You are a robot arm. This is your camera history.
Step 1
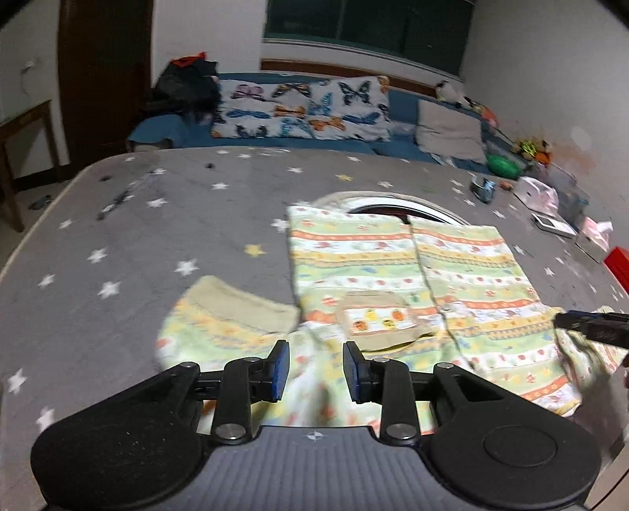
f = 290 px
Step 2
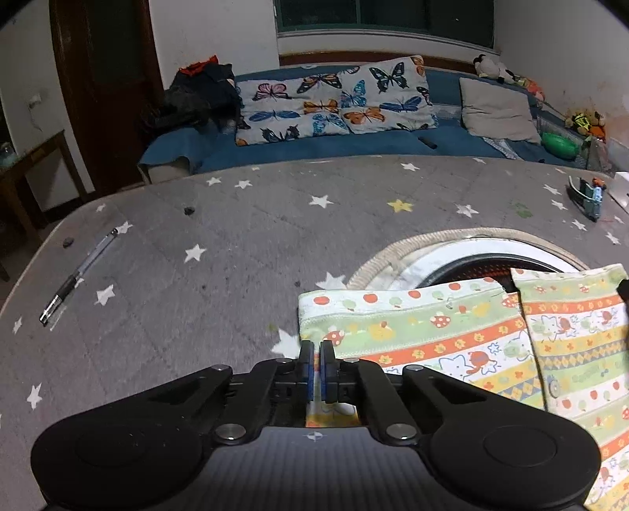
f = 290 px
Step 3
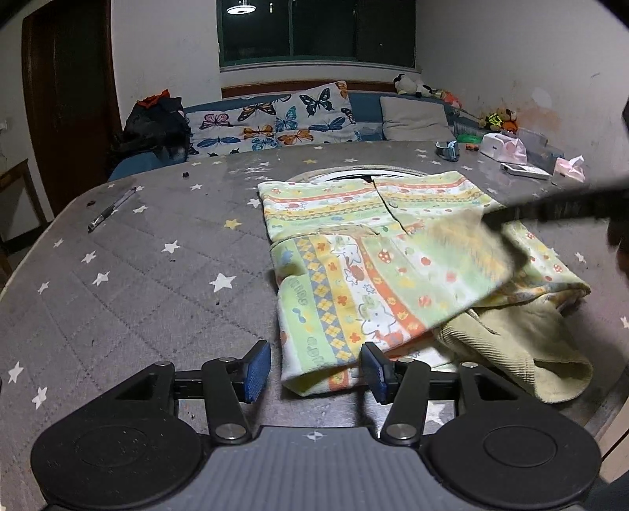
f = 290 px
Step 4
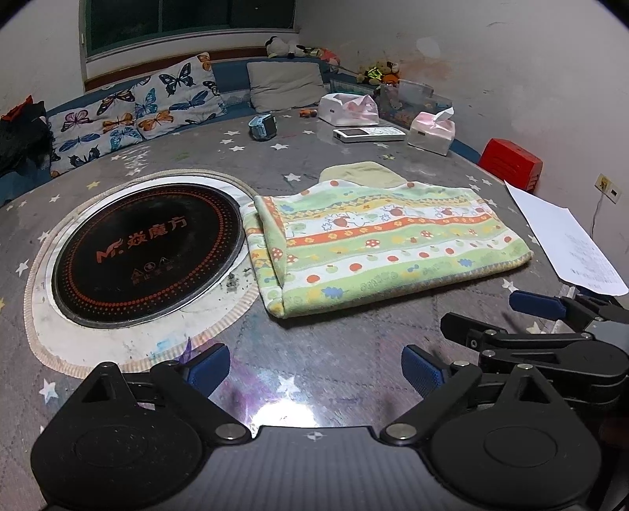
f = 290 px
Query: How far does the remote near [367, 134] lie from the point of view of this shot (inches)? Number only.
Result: 19.8
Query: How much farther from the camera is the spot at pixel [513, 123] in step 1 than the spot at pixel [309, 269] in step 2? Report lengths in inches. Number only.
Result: 62.9
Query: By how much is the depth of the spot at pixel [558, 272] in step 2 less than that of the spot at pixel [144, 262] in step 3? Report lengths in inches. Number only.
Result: 2.6
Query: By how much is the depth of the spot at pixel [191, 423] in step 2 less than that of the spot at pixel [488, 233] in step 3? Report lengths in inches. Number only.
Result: 5.6
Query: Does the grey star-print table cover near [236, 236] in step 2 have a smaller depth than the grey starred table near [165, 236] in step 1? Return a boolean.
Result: true
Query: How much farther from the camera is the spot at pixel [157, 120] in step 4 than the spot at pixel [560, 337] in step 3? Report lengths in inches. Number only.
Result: 47.7
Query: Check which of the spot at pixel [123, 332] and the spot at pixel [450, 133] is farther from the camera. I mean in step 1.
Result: spot at pixel [450, 133]
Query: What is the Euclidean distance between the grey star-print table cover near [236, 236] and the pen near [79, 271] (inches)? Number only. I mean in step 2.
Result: 7.5
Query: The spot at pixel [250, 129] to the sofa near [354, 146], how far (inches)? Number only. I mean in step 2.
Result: 22.1
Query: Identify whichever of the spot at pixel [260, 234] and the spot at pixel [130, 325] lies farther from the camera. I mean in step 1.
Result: spot at pixel [260, 234]
